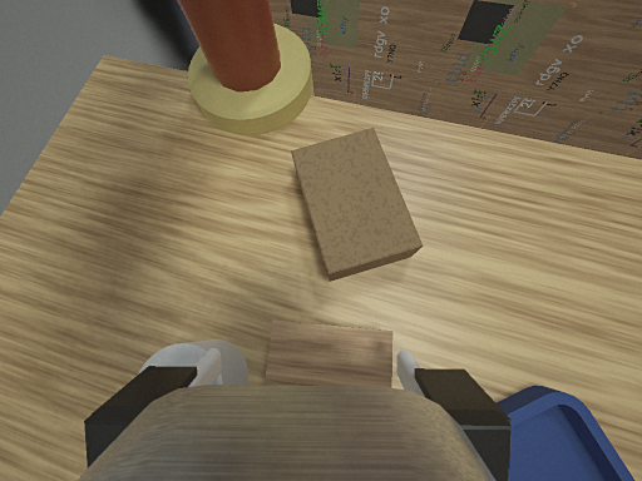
How far do I need to slide sideways to line up with the box seen at (355, 204)? Roughly is fine.
=> The side-to-side move that centers the gripper on the box seen at (355, 204) is 23 mm right.
In which lateral direction, left or right, does point (38, 464) sit relative to the gripper?
=> To bring the tool in line with point (38, 464), nudge it left.
How far above or below the gripper's pointing line is point (500, 388) in the wrist camera image? Roughly is fine.
=> Viewed through the wrist-mounted camera, point (500, 388) is displaced vertically from the gripper's boresight by 36 mm down.
Where does the box seen at (355, 204) lie vertically with respect to the gripper's line of approach, according to the wrist camera? Roughly is fine.
=> In the wrist view, the vertical jog that puts the tool tip in line with the box seen at (355, 204) is 63 mm up.
What is the current distance between the fingertips and the block seen at (330, 355)? Roughly is fine.
=> The block seen at (330, 355) is located 30 mm from the end effector's fingertips.
How would you describe where point (638, 163) is, relative to the fingers, on all three gripper axes? Roughly is fine.
=> My fingers reach point (638, 163) once I move 212 mm right, 92 mm up and 85 mm forward.
Would you need to slide right to line up with point (500, 388)? (Y/N)
=> Y.
